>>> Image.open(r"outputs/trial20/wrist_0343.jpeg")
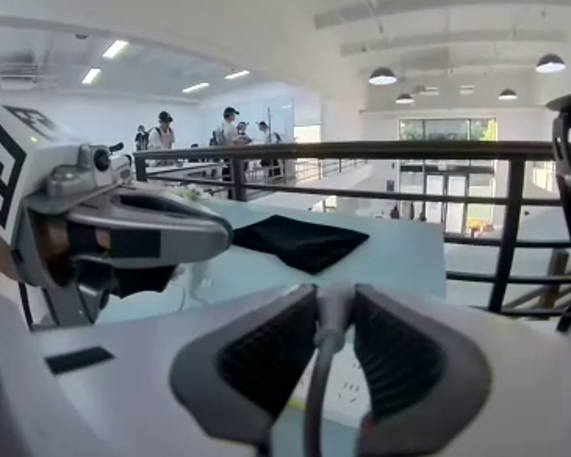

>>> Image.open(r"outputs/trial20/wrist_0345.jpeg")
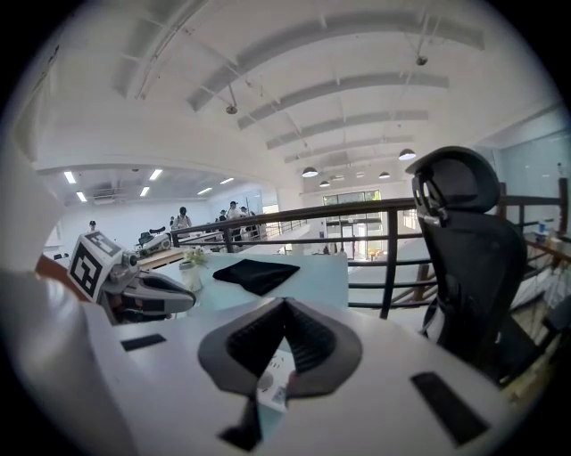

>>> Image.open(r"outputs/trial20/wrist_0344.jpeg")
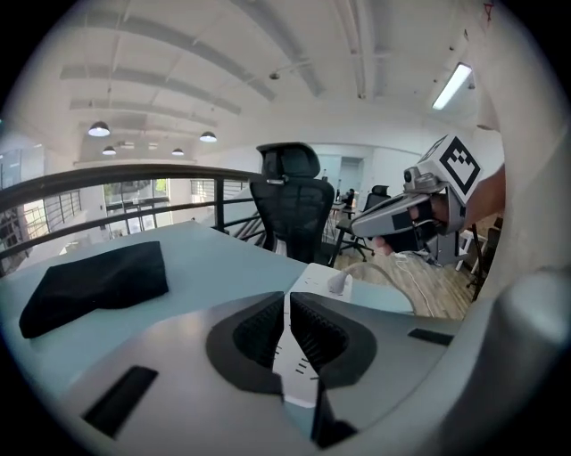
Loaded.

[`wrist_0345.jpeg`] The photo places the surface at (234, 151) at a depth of 351 cm.
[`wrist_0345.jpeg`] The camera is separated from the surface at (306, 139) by 406 cm.
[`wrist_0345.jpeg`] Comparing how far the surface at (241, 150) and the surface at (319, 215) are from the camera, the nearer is the surface at (319, 215).
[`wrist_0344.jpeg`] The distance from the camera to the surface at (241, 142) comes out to 413 cm.
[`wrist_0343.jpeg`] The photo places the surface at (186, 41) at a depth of 251 cm.
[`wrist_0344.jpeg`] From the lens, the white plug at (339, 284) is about 19 cm away.
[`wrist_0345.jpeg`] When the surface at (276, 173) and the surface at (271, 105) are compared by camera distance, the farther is the surface at (276, 173).
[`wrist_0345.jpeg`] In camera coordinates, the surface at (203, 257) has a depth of 84 cm.
